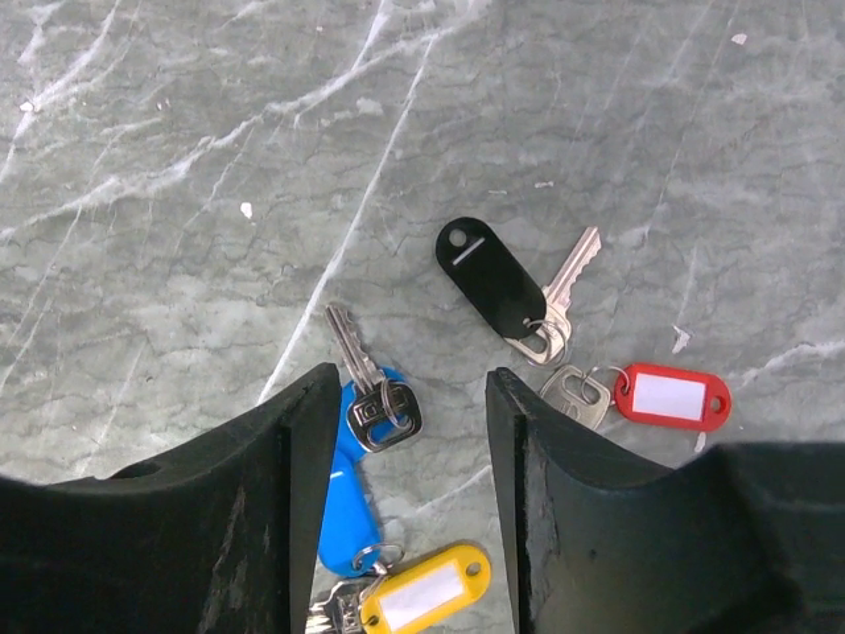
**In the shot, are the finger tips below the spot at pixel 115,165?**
Yes

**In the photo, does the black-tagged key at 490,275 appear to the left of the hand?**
No

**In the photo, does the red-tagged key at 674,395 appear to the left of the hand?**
No

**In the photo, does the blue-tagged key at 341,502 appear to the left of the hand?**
Yes

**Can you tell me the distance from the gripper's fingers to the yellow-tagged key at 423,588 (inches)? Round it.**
Approximately 3 in

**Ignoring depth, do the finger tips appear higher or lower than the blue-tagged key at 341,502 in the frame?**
Higher

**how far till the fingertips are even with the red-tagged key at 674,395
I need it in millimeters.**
Approximately 17 mm

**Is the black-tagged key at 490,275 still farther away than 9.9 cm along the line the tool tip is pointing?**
No

